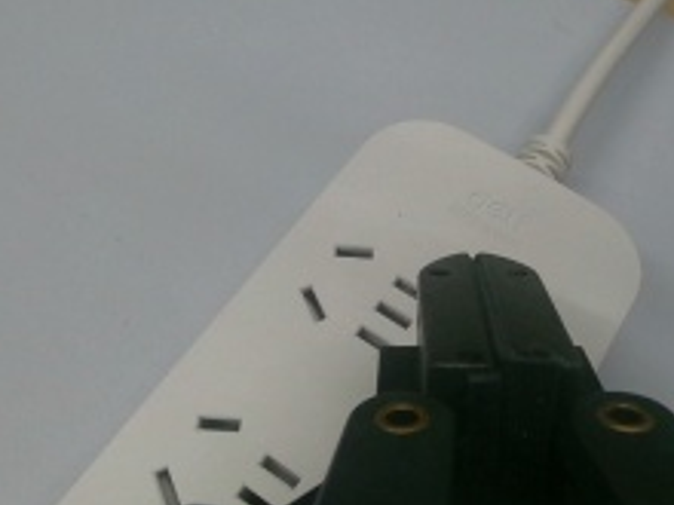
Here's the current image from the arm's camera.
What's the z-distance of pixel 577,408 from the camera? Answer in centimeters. 6.9 centimeters.
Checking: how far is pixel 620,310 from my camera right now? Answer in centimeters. 12.9 centimeters.
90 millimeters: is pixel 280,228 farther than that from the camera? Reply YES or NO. YES.
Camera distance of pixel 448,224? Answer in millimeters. 138 millimeters.
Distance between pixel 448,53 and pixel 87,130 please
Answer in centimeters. 10.6 centimeters.
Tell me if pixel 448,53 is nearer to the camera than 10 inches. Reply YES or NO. YES.
